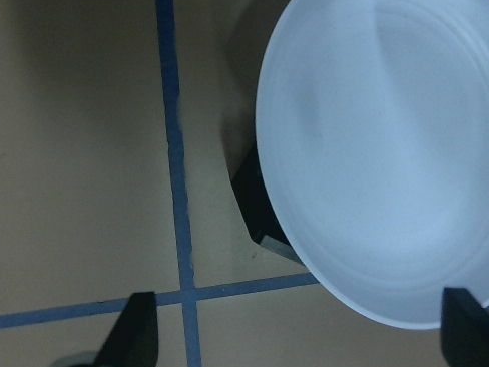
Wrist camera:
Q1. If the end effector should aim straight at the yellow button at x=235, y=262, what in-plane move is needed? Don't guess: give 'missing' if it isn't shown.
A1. missing

